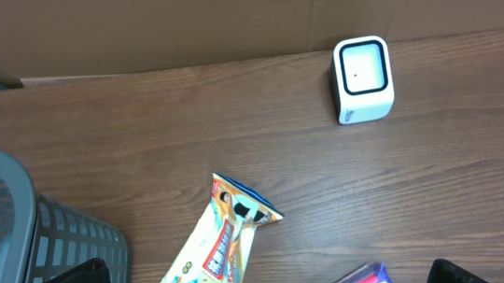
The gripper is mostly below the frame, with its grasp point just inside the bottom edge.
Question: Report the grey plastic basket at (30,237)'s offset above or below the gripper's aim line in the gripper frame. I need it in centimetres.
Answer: down by 8.8 centimetres

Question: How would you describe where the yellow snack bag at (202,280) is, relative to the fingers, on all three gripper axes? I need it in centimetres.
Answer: left by 9.3 centimetres, down by 28.6 centimetres and forward by 27.0 centimetres

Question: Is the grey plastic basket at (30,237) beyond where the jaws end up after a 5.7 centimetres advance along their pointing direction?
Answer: yep

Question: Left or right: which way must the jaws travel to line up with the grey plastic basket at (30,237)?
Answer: left

